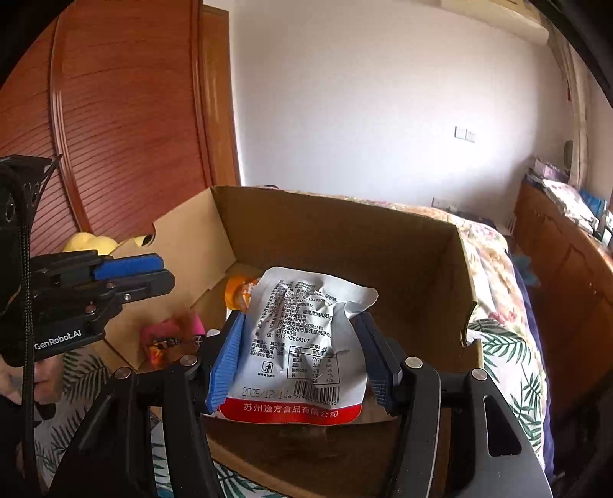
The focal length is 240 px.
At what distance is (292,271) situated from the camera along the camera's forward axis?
13.4 cm

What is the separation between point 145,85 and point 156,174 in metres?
0.397

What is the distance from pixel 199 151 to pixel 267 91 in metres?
1.068

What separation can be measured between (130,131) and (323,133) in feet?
4.677

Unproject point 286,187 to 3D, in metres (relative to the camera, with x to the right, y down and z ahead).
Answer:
(-0.136, -0.612, 2.096)

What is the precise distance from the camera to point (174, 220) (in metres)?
0.246

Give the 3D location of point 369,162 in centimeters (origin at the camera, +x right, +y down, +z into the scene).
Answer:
(53.1, -71.4, 168.4)

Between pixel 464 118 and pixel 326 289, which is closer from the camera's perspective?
pixel 326 289

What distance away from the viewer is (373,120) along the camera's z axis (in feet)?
4.851

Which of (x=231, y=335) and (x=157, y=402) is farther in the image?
(x=231, y=335)

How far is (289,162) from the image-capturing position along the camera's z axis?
194.3cm

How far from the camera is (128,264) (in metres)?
0.146

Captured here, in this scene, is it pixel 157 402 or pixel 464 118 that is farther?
pixel 464 118

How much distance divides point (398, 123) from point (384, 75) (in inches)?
15.18

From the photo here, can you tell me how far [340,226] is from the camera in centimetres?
24.7

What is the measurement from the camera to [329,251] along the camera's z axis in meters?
0.270

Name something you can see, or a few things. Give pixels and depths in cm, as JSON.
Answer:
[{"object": "silver-and-red pouch", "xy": [298, 345], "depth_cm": 9.9}]

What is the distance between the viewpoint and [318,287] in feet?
0.398
